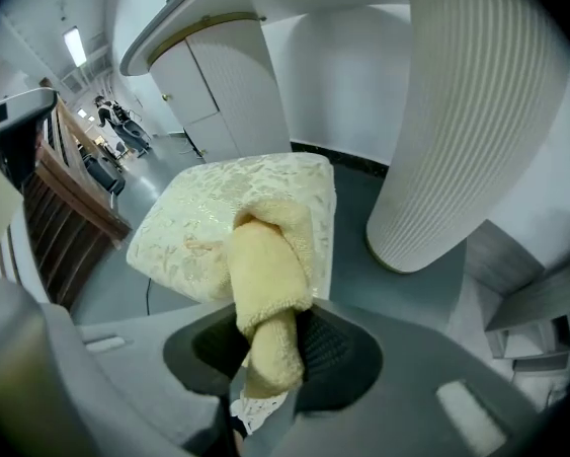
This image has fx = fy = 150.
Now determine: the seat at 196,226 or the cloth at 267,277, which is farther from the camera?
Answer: the seat
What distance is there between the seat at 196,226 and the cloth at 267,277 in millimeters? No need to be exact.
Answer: 148 millimeters
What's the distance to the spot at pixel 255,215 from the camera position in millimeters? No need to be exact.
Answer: 102 millimeters
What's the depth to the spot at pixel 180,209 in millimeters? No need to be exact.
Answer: 211 millimeters
